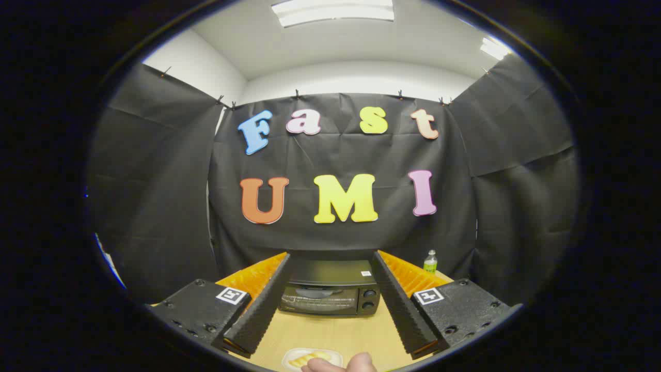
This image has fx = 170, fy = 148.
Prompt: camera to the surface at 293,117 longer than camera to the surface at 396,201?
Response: Yes.

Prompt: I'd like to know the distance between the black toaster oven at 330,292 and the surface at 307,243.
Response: The direct distance between the black toaster oven at 330,292 and the surface at 307,243 works out to 18.5in.

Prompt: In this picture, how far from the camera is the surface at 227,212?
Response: The surface at 227,212 sits 35.2in from the camera.

